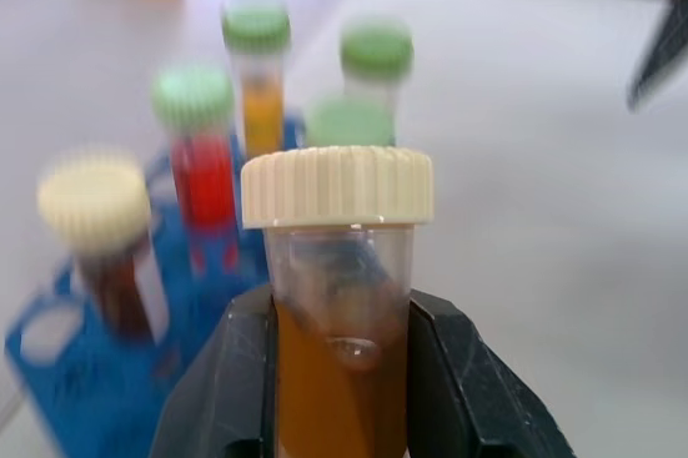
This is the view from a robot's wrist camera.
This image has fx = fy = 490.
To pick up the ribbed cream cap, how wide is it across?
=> 0.5 inches.
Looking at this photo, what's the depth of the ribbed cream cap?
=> 3.0 inches.
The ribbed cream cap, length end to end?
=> 1.3 inches.
